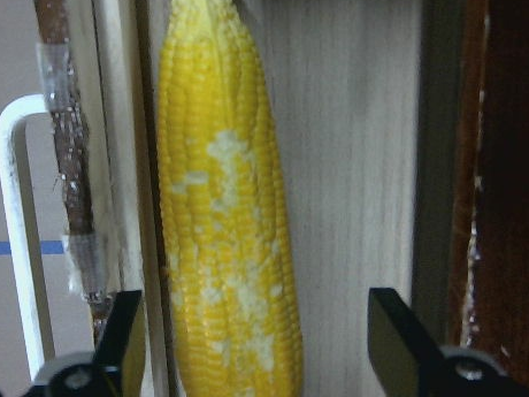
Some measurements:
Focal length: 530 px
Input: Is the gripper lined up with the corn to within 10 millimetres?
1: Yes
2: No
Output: 2
